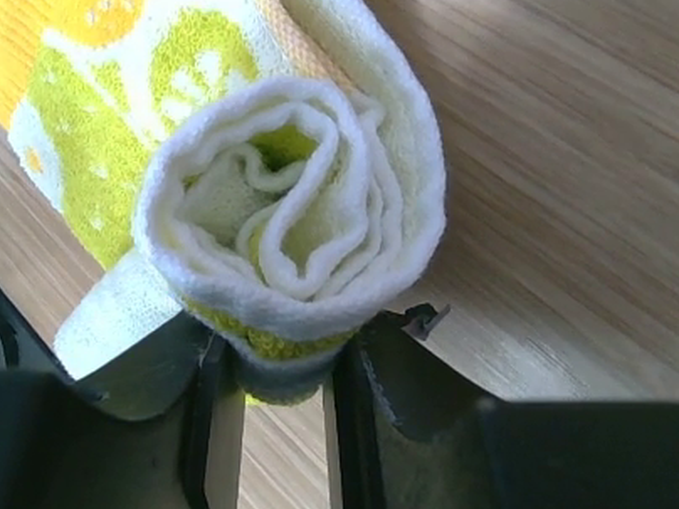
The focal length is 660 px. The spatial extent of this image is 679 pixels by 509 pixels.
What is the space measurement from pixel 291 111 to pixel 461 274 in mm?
51

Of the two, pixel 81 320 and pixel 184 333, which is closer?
pixel 184 333

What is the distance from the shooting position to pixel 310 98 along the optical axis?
0.10 metres

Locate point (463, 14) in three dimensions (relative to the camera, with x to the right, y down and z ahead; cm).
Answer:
(2.0, -3.9, 10.4)

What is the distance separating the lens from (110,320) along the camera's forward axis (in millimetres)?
161

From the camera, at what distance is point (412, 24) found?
0.11m

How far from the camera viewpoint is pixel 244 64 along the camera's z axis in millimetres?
118

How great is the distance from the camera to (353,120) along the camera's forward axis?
0.10 meters

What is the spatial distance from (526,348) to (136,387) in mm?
79

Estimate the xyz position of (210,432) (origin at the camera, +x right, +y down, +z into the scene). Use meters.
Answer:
(-0.015, 0.020, 0.077)

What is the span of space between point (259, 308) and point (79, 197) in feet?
0.37

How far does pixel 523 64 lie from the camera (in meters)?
0.10

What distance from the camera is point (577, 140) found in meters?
0.10

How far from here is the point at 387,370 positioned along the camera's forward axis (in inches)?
3.47

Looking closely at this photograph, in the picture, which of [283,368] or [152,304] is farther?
[152,304]

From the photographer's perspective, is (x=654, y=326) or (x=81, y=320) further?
(x=81, y=320)

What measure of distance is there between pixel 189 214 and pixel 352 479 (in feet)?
0.15
